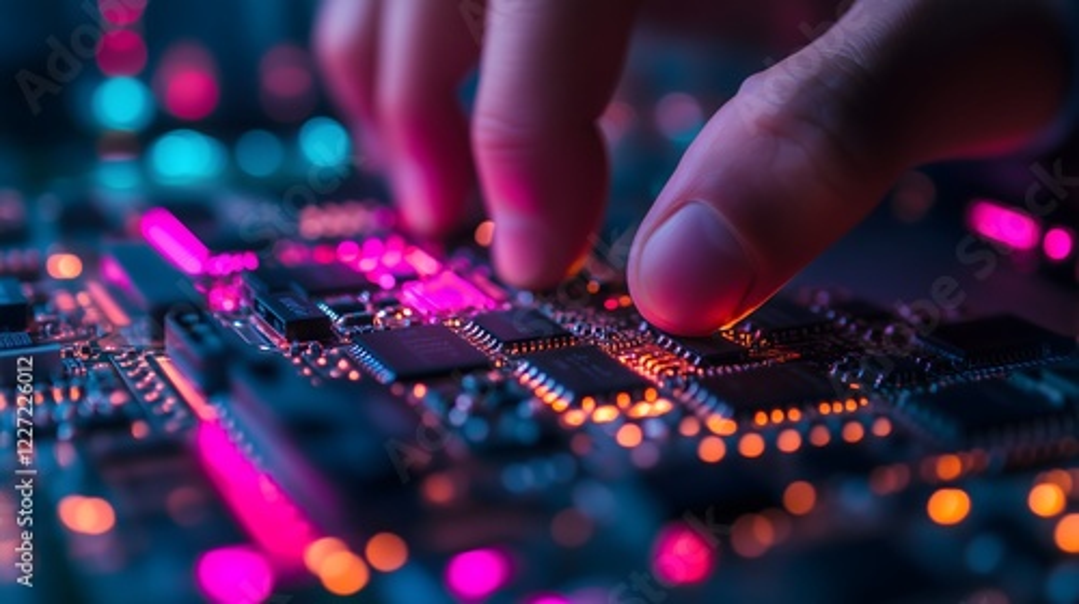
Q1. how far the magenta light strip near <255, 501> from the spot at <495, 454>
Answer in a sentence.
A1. The actual distance between the magenta light strip near <255, 501> and the spot at <495, 454> is close to 2.5 centimetres.

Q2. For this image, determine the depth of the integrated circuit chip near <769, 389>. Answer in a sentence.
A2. The integrated circuit chip near <769, 389> appears at a camera distance of 20.0 centimetres.

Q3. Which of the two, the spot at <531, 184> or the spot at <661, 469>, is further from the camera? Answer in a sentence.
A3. Of the spot at <531, 184> and the spot at <661, 469>, the camera is farther from the spot at <531, 184>.

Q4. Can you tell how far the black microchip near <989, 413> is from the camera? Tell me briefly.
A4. The depth of the black microchip near <989, 413> is 19.2 centimetres.

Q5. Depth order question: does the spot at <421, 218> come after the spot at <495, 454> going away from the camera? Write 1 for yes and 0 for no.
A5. 1

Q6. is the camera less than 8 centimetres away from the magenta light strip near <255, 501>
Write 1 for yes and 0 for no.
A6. 0

